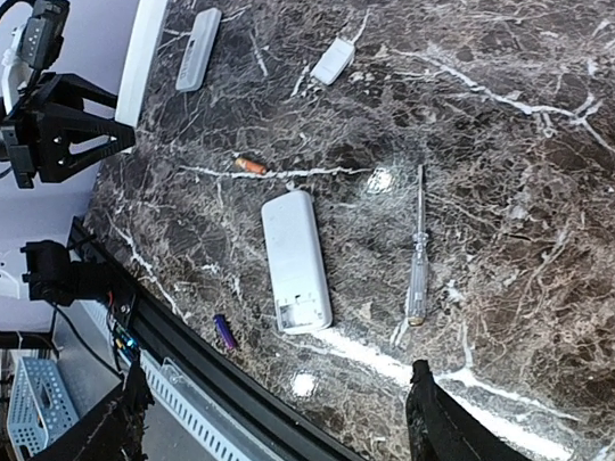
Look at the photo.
What advance is still needed to bring the fingertips level with the purple battery @ (223, 329)?
a. 251 mm b. 460 mm
a
How far do I need to slide sideways to line up with the purple battery @ (223, 329)?
a. left: 56 mm b. right: 56 mm
a
